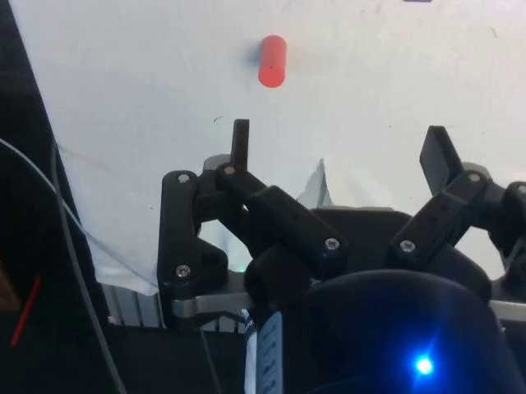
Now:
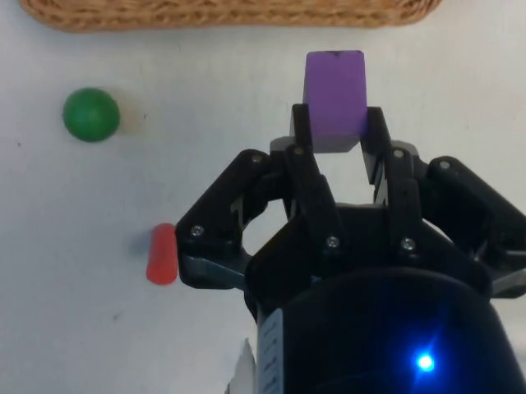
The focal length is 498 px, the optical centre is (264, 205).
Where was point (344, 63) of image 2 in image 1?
out of view
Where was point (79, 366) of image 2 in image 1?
[177, 161]
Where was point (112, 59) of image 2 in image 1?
out of view
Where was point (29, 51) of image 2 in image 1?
out of view
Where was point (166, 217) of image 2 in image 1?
[276, 29]
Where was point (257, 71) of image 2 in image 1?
out of view
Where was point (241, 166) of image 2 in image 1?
moved
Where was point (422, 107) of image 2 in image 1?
out of view
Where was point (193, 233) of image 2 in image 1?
moved
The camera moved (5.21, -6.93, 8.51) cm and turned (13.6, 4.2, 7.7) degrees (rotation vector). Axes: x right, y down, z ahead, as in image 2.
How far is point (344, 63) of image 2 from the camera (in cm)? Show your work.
In image 1: out of view, so can't triangulate
Depth ≈ 21.1 cm
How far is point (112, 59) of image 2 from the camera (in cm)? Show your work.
In image 1: out of view, so can't triangulate
Depth ≈ 41.2 cm
